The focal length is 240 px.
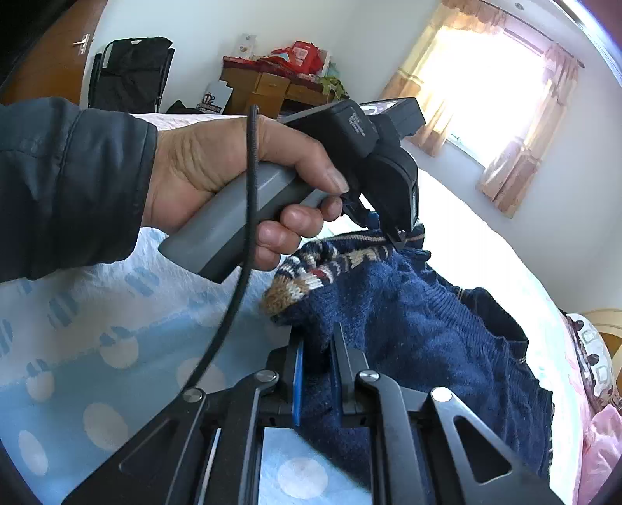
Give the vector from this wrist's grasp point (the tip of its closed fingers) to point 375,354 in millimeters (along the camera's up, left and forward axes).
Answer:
(-32, -46, 42)

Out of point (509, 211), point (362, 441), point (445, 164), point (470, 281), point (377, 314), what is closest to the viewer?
point (362, 441)

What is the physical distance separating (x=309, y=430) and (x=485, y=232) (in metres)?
0.979

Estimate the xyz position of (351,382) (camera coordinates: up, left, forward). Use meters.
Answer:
(-0.042, -0.013, 0.077)

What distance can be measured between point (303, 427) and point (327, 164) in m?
0.151

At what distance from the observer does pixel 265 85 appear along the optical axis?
1380 mm

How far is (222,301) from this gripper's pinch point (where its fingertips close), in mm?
77

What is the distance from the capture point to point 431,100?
5.111ft

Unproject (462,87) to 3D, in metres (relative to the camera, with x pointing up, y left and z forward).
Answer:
(1.578, -1.307, 1.345)

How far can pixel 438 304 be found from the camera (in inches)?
8.82

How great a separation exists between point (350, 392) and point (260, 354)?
0.090 m

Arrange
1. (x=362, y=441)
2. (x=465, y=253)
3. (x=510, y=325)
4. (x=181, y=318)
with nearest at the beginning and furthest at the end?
(x=362, y=441), (x=181, y=318), (x=510, y=325), (x=465, y=253)

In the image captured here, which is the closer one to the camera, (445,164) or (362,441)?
(362,441)

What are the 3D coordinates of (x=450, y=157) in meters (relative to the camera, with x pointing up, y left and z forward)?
(0.942, -1.185, 1.674)

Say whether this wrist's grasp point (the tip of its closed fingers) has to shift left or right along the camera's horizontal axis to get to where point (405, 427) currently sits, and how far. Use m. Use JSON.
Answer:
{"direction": "right", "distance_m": 0.023}

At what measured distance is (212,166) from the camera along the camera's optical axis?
0.335 ft

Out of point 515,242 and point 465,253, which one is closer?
point 465,253

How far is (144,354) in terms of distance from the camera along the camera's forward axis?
11.2cm

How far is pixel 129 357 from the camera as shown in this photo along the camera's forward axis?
0.346 ft

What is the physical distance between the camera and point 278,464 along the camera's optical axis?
9.9cm

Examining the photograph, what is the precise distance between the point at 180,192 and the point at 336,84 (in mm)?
2483

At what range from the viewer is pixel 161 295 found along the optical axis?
145 millimetres

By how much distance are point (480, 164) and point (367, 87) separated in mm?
1319

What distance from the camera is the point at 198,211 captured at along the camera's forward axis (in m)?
0.108

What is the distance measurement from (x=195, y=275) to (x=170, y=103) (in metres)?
2.281

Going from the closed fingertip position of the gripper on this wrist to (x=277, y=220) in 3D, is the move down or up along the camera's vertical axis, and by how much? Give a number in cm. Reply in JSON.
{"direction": "up", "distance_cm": 6.2}

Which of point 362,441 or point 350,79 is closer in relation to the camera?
point 362,441
